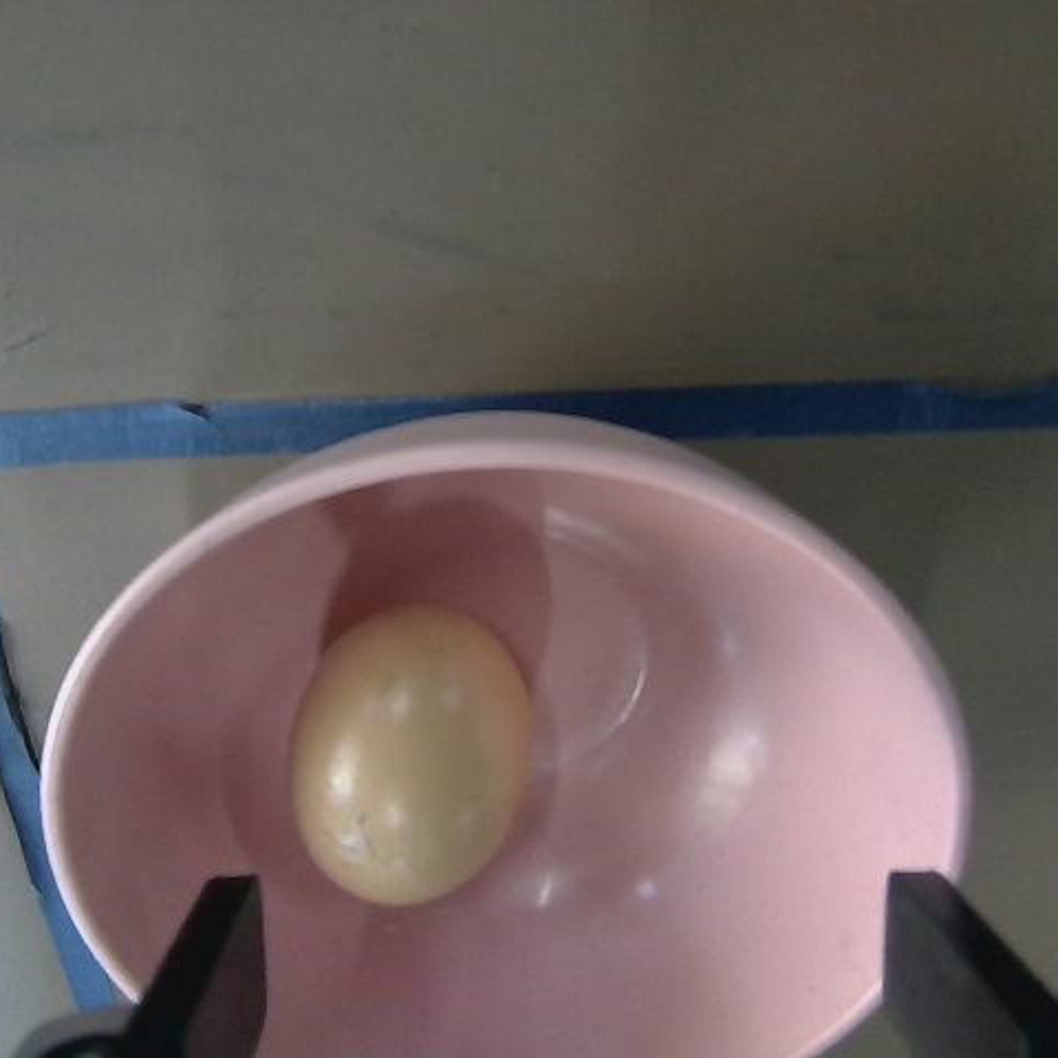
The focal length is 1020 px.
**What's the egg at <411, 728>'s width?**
~4.1 cm.

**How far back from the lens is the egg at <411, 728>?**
~16.9 cm.

